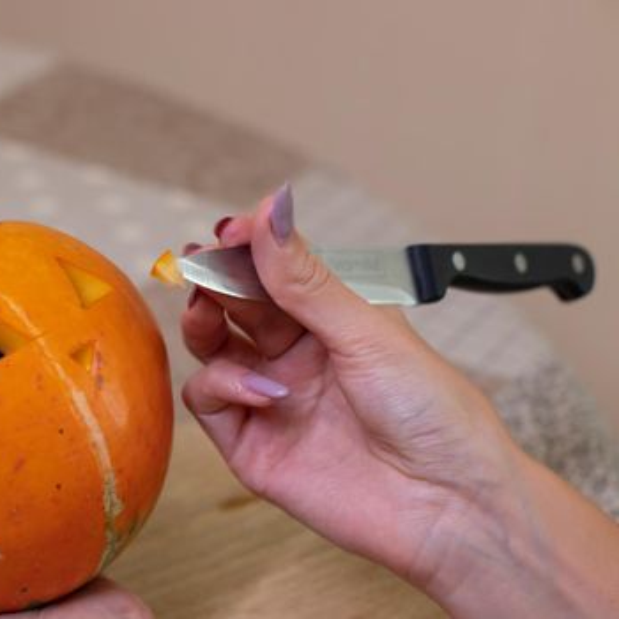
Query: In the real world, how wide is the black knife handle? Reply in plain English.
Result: The breadth of the black knife handle is about 2.2 centimetres.
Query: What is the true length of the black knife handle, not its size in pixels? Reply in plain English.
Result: The length of the black knife handle is about 8.7 centimetres.
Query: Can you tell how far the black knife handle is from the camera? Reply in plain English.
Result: Measured from the camera, the black knife handle is 102.9 centimetres away.
